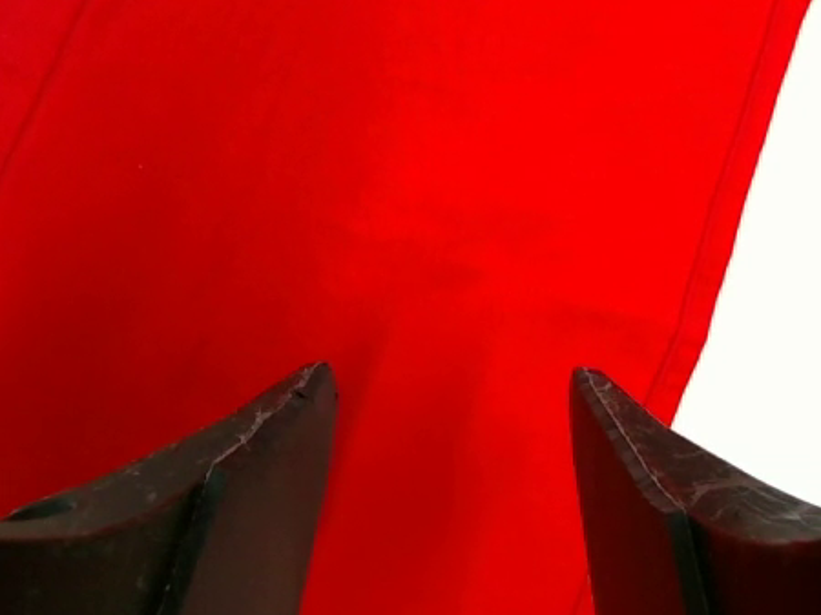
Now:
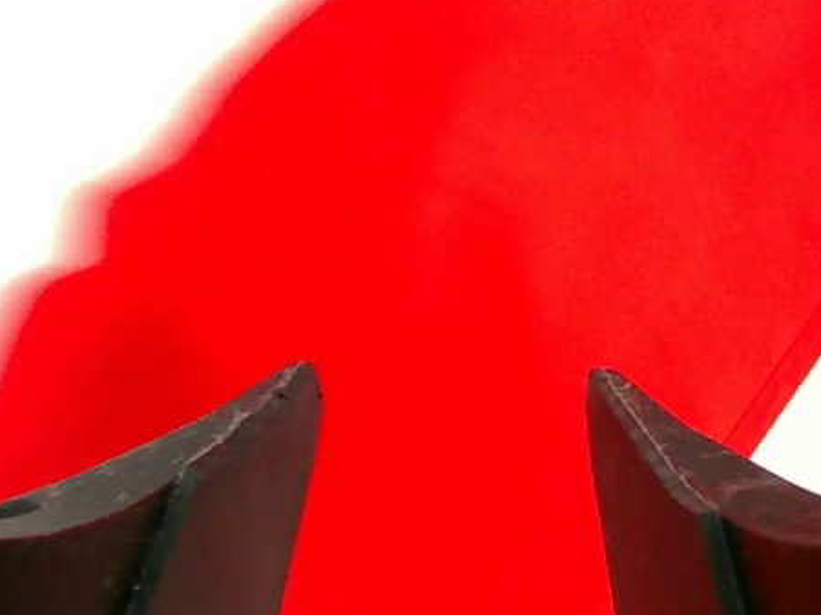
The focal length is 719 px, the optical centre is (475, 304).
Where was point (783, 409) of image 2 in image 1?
hidden
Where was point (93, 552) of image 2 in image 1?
on the gripper
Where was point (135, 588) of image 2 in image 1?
on the gripper
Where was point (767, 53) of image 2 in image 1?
[700, 143]
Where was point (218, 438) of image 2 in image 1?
on the gripper
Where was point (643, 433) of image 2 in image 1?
on the gripper
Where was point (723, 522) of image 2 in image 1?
on the gripper
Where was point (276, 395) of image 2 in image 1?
on the gripper
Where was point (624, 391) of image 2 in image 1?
on the gripper
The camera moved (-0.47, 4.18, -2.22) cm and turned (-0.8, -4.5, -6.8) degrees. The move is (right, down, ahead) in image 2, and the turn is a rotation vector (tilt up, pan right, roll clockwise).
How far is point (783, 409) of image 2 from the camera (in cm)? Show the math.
Match in image 1: hidden, so can't triangulate
Estimated depth ≈ 29.7 cm
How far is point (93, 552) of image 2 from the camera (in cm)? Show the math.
Match in image 1: it moves with the camera, so can't triangulate
Estimated depth ≈ 6.6 cm
